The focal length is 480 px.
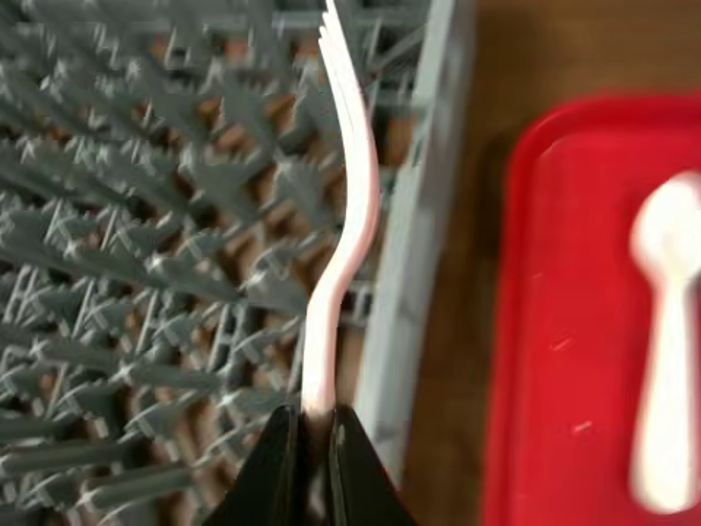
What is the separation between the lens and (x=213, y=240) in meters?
0.293

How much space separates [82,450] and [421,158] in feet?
0.773

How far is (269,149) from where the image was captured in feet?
1.012

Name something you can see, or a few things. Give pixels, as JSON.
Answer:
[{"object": "white fork", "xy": [342, 250]}]

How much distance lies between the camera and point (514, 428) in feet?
0.809

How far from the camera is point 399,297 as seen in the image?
0.612ft

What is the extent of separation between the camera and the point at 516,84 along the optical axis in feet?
0.999

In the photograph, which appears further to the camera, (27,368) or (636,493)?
(27,368)

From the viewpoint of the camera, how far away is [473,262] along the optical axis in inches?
10.96

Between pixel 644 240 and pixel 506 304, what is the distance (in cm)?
7.7

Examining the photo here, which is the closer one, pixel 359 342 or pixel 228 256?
pixel 359 342

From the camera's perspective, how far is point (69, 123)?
1.105ft

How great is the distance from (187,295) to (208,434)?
0.087 metres

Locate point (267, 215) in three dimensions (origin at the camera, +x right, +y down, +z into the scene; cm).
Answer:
(-5.5, -3.1, 31.0)

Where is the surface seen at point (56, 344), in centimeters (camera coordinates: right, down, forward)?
(-14.6, 4.0, 22.5)

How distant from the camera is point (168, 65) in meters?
0.344

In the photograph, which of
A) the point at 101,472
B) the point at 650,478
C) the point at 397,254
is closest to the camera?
the point at 397,254

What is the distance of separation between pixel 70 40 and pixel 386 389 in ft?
1.025
